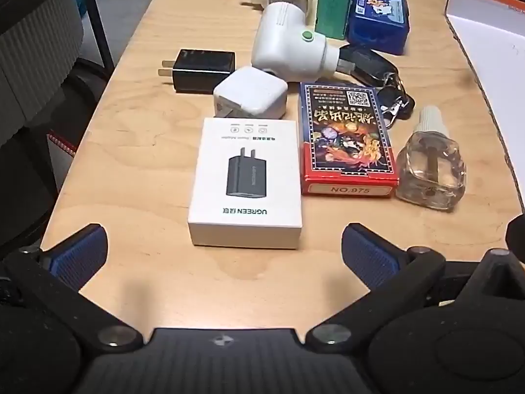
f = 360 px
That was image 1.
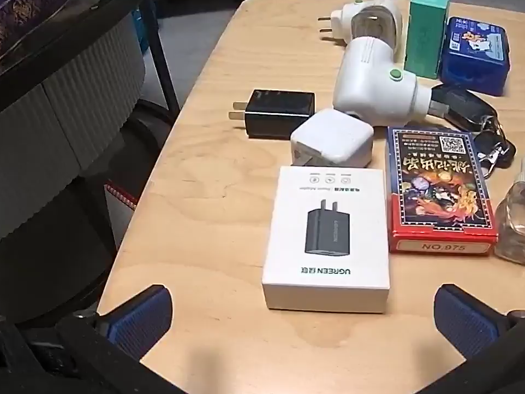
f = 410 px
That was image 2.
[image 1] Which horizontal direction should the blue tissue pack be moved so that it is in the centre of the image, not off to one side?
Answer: left
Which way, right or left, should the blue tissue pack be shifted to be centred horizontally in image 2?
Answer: left
